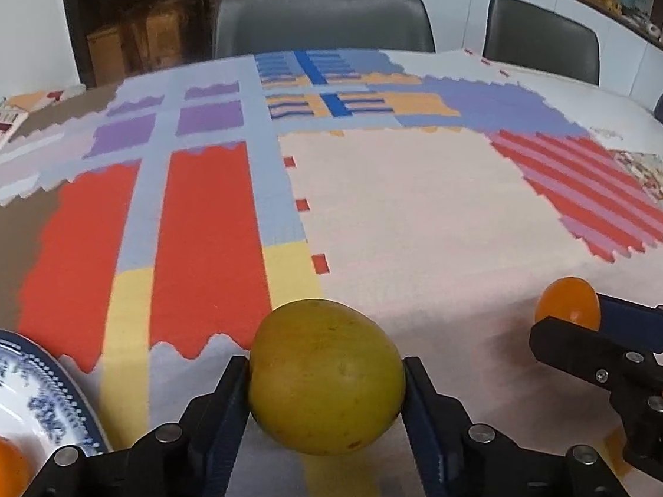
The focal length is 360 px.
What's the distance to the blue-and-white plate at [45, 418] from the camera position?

11.2 cm

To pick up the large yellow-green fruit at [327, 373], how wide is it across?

4.2 cm

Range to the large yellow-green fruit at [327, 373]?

8.4 cm

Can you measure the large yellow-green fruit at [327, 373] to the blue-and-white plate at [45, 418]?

13.0 cm

